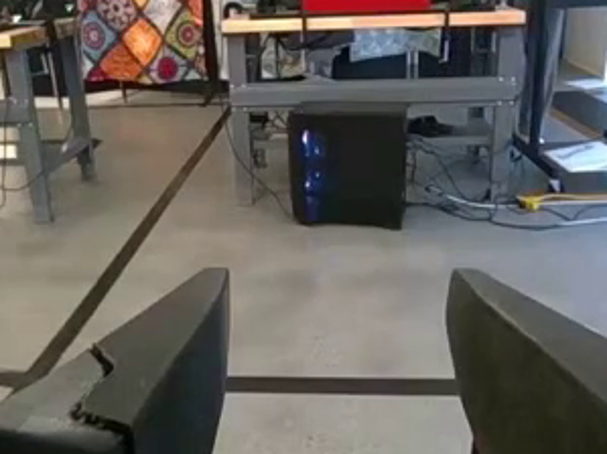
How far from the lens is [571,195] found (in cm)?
301.8

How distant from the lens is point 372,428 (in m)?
1.668

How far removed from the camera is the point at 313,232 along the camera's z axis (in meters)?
2.819

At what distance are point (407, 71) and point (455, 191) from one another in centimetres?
59.4

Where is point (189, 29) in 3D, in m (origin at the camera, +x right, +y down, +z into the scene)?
(-0.923, -1.600, 5.198)

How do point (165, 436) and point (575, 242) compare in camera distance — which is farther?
point (575, 242)

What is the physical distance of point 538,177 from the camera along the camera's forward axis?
319.3 centimetres

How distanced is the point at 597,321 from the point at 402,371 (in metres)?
0.683

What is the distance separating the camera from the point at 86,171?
3541 mm

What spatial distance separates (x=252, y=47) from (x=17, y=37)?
100.4 cm

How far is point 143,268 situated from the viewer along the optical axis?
2.531 m

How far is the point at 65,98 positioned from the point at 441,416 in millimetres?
2634

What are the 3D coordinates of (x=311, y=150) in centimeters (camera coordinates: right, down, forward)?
(3.1, -32.1, 275.3)

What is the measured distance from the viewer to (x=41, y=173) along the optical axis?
2928mm

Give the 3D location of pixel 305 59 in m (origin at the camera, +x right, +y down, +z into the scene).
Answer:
(0.006, -0.756, 2.927)

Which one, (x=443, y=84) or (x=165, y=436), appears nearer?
(x=165, y=436)

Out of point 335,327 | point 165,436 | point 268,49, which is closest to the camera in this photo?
point 165,436

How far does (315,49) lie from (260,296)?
1.208m

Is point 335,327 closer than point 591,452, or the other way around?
point 591,452

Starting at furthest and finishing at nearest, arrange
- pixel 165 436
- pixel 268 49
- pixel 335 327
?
pixel 268 49 → pixel 335 327 → pixel 165 436

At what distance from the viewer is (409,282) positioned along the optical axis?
2368 millimetres

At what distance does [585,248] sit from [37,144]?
234.8cm

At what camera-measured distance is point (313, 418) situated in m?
1.704
